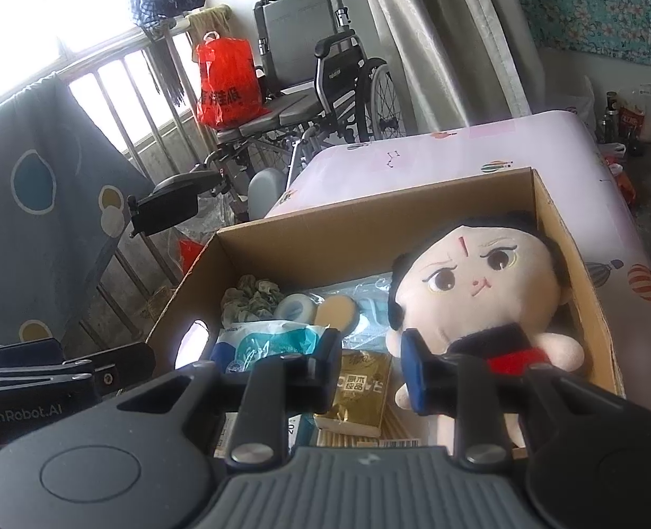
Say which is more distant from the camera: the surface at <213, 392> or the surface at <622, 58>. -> The surface at <622, 58>.
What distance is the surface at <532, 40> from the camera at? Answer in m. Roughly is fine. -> 0.9 m.
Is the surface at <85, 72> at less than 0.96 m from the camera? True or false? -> False.
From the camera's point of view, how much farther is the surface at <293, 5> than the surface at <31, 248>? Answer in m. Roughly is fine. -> 0.5 m.
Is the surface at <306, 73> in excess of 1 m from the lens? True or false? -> True.
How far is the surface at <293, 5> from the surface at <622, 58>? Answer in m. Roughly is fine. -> 1.5 m.
